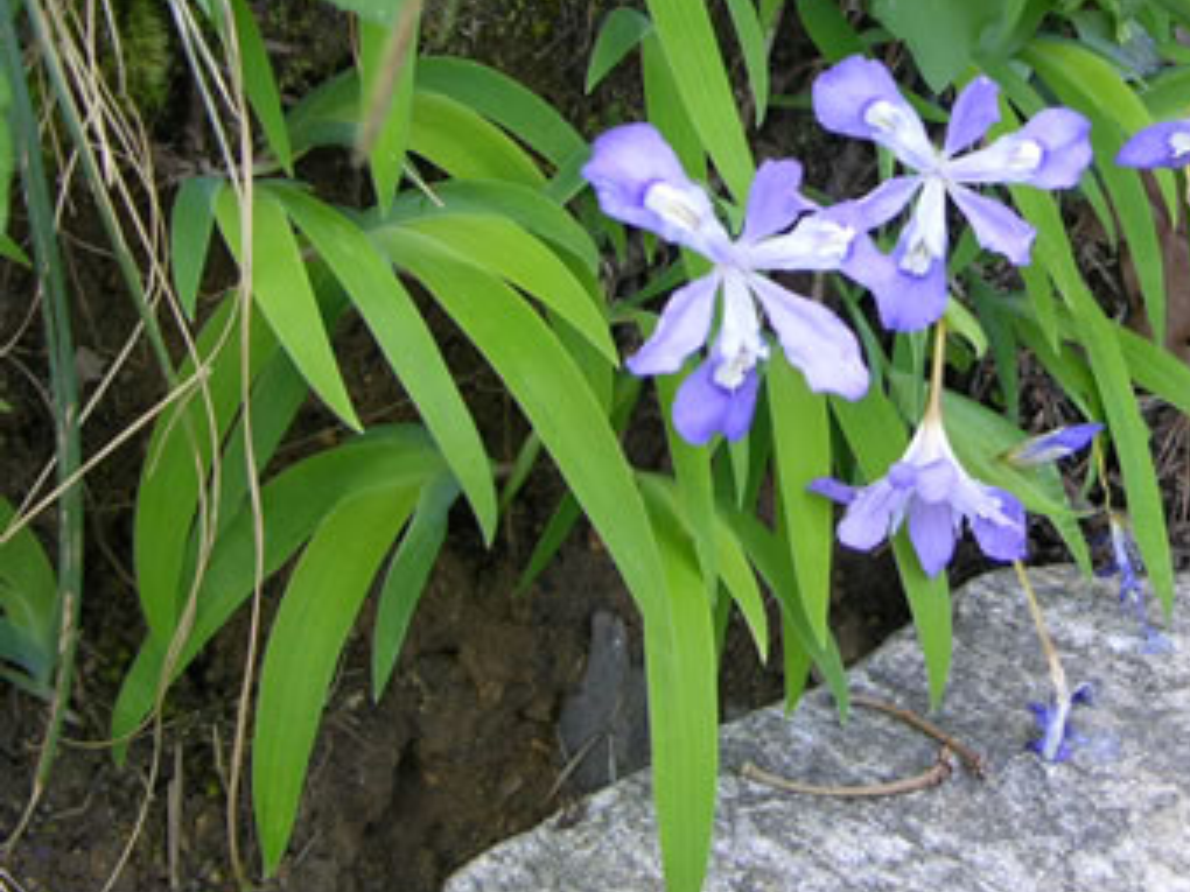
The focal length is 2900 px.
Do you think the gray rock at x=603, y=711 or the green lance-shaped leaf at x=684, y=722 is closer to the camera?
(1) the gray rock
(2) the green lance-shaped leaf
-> (2) the green lance-shaped leaf
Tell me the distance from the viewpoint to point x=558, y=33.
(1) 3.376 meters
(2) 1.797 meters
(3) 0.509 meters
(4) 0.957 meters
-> (3) 0.509 meters
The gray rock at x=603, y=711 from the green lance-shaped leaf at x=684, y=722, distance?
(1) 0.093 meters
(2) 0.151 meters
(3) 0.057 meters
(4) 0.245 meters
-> (1) 0.093 meters
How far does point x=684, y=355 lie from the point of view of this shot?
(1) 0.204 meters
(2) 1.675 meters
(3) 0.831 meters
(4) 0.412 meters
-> (4) 0.412 meters
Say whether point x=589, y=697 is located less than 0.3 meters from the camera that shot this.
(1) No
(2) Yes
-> (1) No
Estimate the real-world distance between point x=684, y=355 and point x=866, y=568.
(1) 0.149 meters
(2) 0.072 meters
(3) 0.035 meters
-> (1) 0.149 meters
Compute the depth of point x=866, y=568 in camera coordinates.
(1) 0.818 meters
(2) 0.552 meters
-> (2) 0.552 meters
